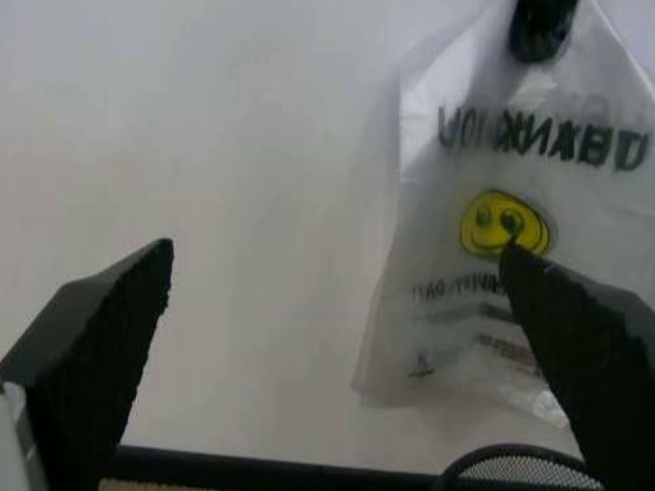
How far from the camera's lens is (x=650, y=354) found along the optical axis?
0.080 m

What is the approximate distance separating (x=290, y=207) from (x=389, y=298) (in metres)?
0.154

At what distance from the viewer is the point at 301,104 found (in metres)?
0.483

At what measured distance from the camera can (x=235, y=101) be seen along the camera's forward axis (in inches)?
18.93

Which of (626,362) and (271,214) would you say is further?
(271,214)

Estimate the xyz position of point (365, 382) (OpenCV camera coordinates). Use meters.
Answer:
(0.043, 0.115, 0.470)

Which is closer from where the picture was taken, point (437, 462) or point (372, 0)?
point (372, 0)

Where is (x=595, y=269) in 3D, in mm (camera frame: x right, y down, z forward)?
(296, 20, 480)

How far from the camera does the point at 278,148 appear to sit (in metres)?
0.497

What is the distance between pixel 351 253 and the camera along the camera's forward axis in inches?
21.09

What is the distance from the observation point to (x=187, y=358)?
57.6 cm

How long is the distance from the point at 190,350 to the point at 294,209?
216mm

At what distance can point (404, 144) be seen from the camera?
16.18 inches

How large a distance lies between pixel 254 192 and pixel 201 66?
0.125 metres

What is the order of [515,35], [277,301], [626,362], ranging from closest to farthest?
[626,362] < [515,35] < [277,301]

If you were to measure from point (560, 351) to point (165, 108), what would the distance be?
0.473 metres

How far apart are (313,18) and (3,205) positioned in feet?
1.422

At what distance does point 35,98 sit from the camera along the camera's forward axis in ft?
1.558

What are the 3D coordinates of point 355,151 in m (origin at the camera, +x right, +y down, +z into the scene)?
(0.033, -0.083, 0.500)

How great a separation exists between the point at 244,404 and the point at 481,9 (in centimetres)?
48.3

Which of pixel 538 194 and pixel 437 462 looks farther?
pixel 437 462

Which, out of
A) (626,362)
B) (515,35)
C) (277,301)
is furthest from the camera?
(277,301)

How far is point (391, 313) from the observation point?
0.452 m
